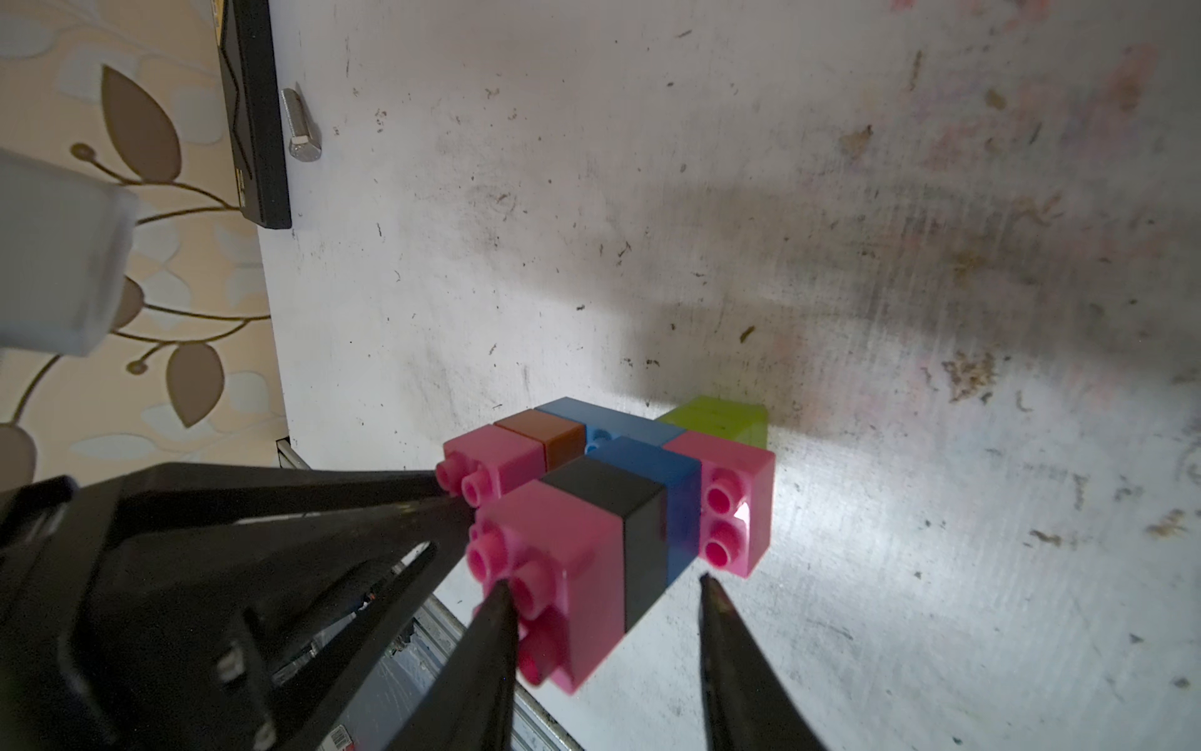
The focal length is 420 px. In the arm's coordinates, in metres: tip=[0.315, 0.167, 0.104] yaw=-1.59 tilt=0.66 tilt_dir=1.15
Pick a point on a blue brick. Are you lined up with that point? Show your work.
Blue brick: pixel (644, 460)
Going straight down, the gripper lands at: (614, 605)
Offset right in the image ≈ -0.016 m (as if seen from straight overhead; perspective puts the point's pixel right of the landing spot)
Offset up in the image ≈ 0.016 m
Image right, in the arm's axes = (cos(yaw), sin(yaw)) = (cos(-1.59), sin(-1.59)) = (-0.019, -1.000)
Image up, in the arm's axes = (-sin(yaw), cos(yaw)) = (1.000, -0.019)
Move = offset right × image right + offset up × image up = -0.016 × (-0.019, -1.000) + 0.016 × (1.000, -0.019) = (0.016, 0.016) m
Goal = tip + move = (0.315, 0.167) + (0.016, 0.016) = (0.331, 0.183) m
Distance to move = √(0.016² + 0.016²) = 0.023 m
Lined up (within 0.02 m)? 0.023 ≥ 0.02, so no
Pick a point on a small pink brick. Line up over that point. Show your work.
Small pink brick: pixel (494, 460)
Going straight down, the gripper lands at: (614, 605)
Offset right in the image ≈ -0.060 m
Offset up in the image ≈ 0.012 m
Image right, in the arm's axes = (cos(yaw), sin(yaw)) = (cos(-1.59), sin(-1.59)) = (-0.019, -1.000)
Image up, in the arm's axes = (-sin(yaw), cos(yaw)) = (1.000, -0.019)
Move = offset right × image right + offset up × image up = -0.060 × (-0.019, -1.000) + 0.012 × (1.000, -0.019) = (0.013, 0.060) m
Goal = tip + move = (0.315, 0.167) + (0.013, 0.060) = (0.328, 0.227) m
Distance to move = √(0.013² + 0.060²) = 0.061 m
Lined up before moving (within 0.02 m)? 0.061 ≥ 0.02, so no
